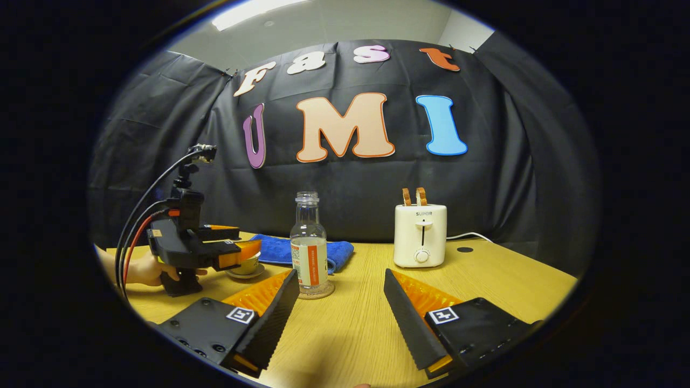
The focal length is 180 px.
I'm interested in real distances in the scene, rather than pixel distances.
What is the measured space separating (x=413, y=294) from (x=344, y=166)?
0.559 meters

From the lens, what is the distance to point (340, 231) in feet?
2.153

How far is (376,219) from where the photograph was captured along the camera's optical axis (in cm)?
61.4

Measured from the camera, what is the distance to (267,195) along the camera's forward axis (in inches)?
27.50

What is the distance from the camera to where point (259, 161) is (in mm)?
661

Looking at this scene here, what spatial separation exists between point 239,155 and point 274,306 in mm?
846

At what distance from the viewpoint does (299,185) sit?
0.660 m

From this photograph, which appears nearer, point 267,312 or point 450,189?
point 267,312

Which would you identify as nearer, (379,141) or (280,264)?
(280,264)

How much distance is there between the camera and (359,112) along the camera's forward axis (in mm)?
580

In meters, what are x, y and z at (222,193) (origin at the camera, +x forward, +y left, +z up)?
(0.674, 0.588, 0.031)

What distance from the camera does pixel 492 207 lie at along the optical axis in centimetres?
48.8

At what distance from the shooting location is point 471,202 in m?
0.513

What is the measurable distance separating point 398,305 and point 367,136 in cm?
59.7

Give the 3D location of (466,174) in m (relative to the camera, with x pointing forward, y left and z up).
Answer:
(0.509, -0.442, 0.102)

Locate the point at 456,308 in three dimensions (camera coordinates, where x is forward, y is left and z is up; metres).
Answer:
(0.061, -0.061, -0.068)

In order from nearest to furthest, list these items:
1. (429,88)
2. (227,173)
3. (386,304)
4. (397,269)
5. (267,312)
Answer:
1. (267,312)
2. (386,304)
3. (397,269)
4. (429,88)
5. (227,173)

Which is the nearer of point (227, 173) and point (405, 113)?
point (405, 113)

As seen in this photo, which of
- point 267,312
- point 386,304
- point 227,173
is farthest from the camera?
point 227,173

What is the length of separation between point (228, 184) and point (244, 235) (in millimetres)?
285

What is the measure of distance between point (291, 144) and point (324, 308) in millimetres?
647

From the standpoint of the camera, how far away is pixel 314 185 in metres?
0.647

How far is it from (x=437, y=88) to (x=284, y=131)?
70.3 cm
